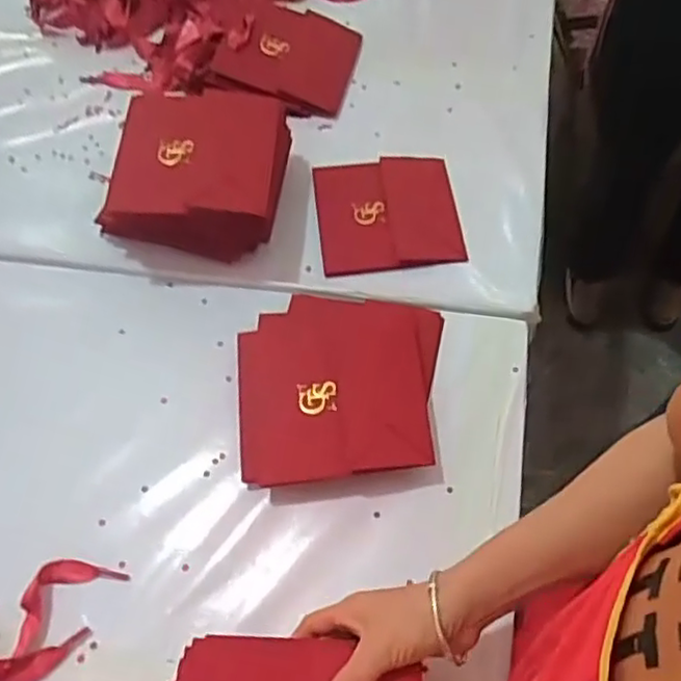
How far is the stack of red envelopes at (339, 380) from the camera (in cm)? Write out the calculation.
Endpoints: (237, 372), (434, 372)
Real span ≈ 16.8 cm
Span in pixels = 434 − 237 = 197 px
Focal length ≈ 680 px
Depth = focal length × real span ÷ span in pixels = 680 × 16.8 ÷ 197 = 58.0 cm
